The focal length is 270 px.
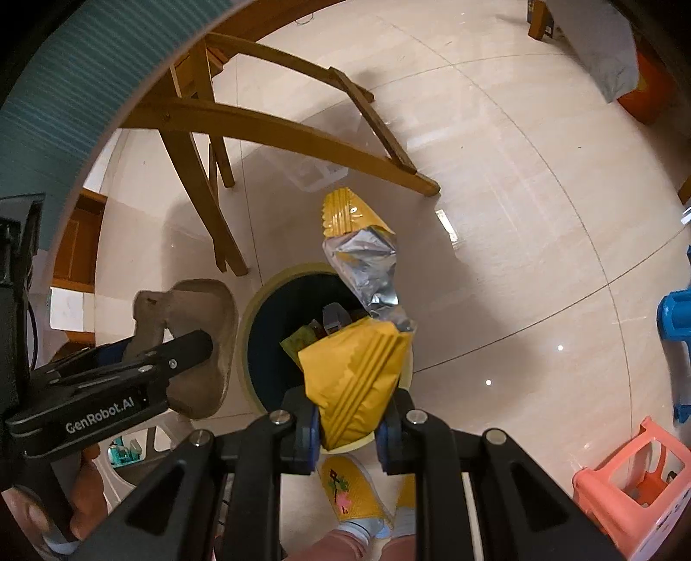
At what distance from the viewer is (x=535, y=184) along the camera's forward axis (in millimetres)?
433

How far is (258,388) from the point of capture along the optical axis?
1.114 feet

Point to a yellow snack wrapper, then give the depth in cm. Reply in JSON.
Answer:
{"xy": [359, 375], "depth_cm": 7.5}

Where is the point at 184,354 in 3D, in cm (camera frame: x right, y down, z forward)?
(-8.8, 3.1, 12.1)

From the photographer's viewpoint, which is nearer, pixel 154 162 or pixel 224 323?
pixel 224 323

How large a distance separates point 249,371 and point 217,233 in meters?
0.26

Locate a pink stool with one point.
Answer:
(635, 479)

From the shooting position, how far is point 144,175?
1.09 metres

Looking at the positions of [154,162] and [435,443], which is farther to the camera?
[154,162]

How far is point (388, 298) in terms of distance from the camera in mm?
83

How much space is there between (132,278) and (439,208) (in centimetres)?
126.2

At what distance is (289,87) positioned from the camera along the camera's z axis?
0.74 metres

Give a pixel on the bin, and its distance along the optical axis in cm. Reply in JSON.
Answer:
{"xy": [255, 311], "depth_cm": 33.5}

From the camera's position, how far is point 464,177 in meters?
0.49

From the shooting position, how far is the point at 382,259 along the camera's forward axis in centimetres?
8.6

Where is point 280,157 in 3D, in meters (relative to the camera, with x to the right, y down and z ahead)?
(-0.191, -0.407, 0.677)

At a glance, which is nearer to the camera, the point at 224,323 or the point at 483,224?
the point at 224,323

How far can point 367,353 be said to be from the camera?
74 millimetres

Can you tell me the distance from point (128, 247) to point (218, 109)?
127.6 centimetres

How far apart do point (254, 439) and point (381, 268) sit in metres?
0.07
